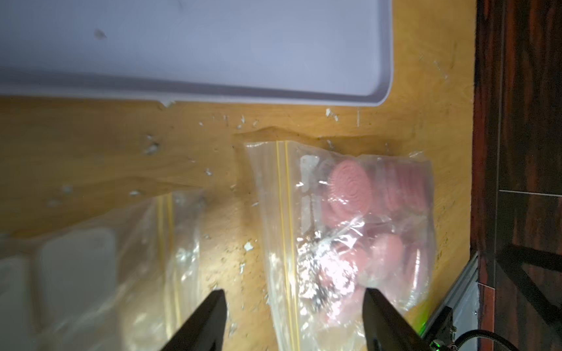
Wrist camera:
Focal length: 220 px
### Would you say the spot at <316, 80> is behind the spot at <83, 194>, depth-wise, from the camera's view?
yes

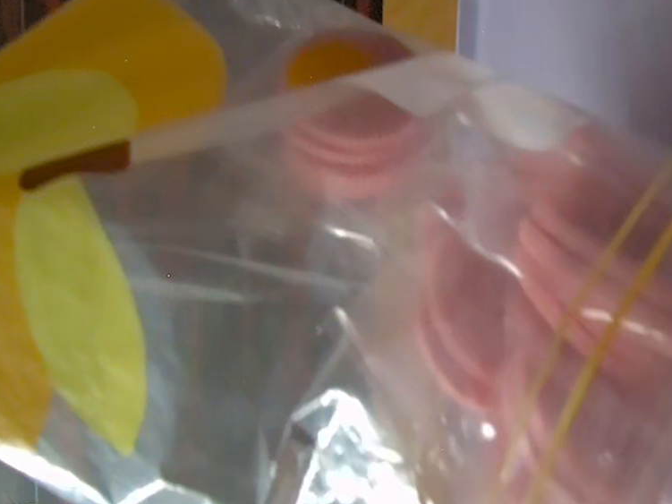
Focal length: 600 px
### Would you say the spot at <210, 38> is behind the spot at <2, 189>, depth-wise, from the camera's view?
yes

